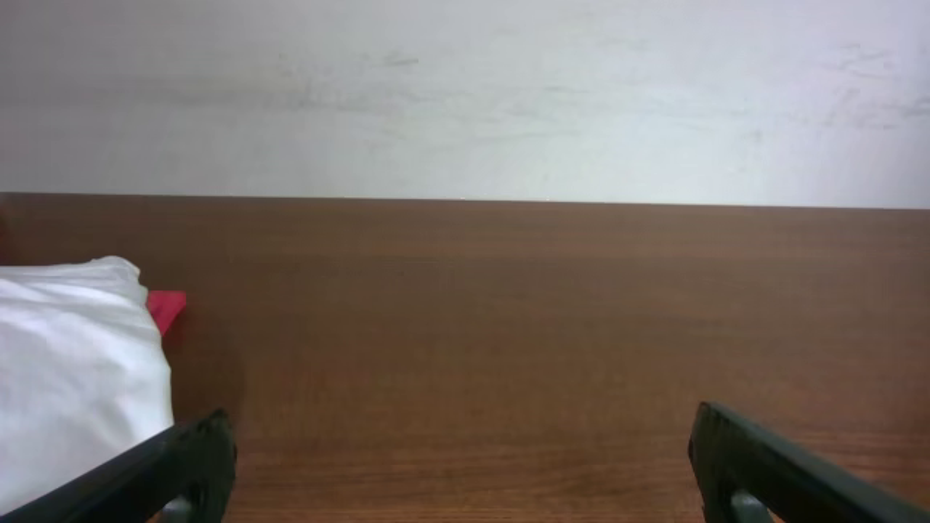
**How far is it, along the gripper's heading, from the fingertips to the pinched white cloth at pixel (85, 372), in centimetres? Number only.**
13.1

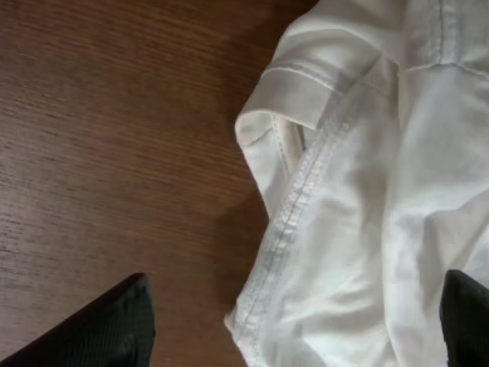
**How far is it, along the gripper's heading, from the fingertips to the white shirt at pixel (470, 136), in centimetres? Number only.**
5.4

